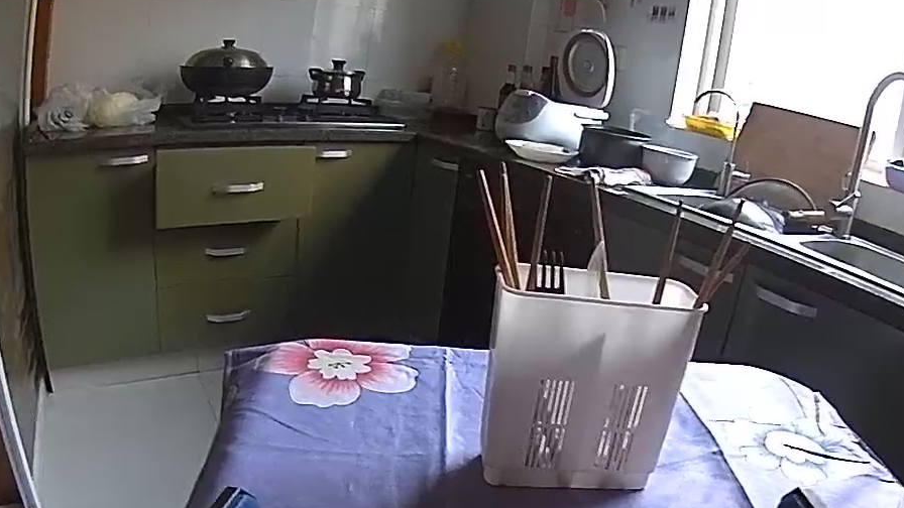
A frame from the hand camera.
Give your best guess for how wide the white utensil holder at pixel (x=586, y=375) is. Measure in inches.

Something like 5 in.

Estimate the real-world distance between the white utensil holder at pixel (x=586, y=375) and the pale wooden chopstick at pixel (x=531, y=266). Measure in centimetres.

They're about 9 cm apart.

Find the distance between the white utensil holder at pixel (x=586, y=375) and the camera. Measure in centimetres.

Looks like 42 cm.

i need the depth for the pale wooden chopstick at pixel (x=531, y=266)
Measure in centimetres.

Somewhere near 45 cm.

